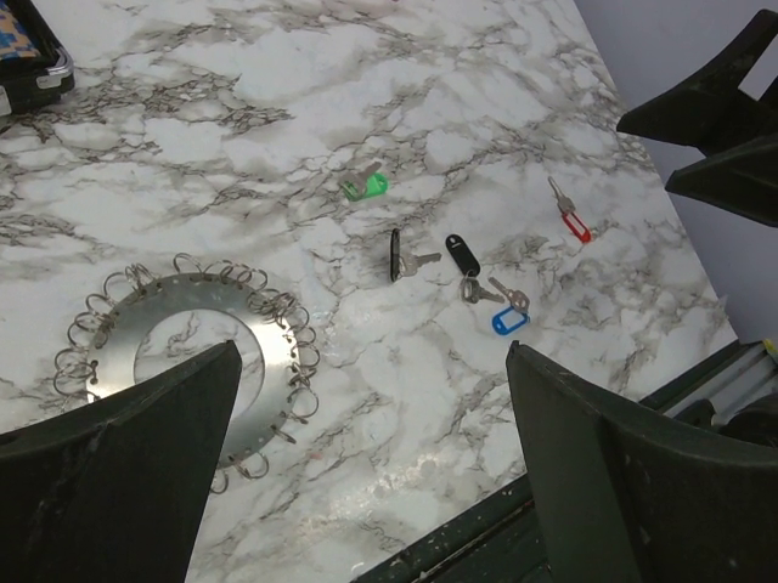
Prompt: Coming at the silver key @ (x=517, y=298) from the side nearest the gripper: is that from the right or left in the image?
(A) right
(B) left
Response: (B)

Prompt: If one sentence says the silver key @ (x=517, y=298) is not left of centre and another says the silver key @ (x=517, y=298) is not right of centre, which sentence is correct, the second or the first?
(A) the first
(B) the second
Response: (A)

